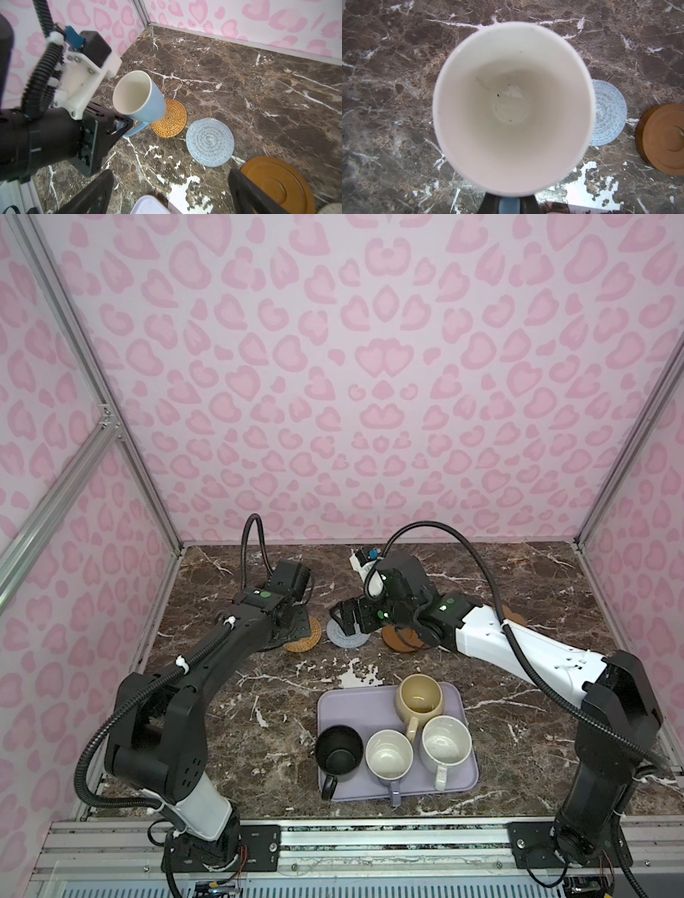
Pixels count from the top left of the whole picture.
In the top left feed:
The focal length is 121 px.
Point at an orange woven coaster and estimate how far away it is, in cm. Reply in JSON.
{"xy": [169, 118], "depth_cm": 33.6}
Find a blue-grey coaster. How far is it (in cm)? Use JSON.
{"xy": [209, 142], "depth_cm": 28.0}
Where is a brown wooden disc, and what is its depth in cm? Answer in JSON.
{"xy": [277, 183], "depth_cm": 21.9}
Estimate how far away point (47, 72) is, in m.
0.097
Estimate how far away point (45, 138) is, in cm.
10.8
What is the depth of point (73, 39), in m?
0.125
